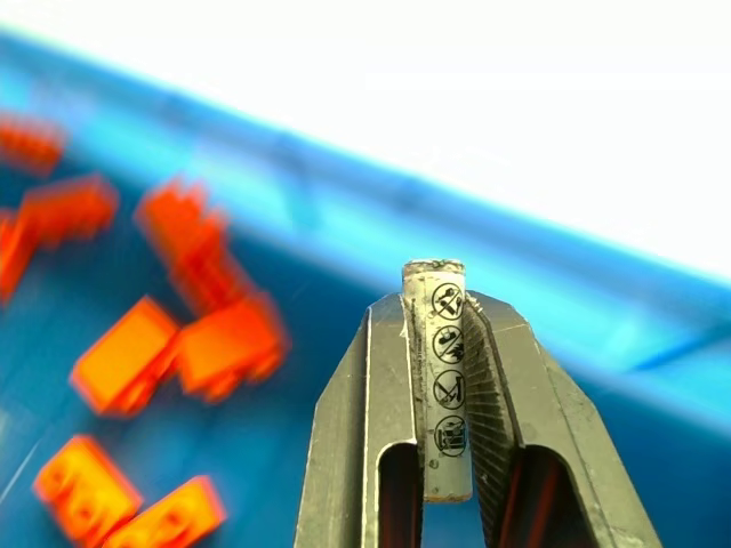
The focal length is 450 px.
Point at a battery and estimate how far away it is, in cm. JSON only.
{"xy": [440, 383], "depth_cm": 8.8}
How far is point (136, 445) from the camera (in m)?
0.15
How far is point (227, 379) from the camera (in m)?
0.16
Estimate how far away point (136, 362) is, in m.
0.16
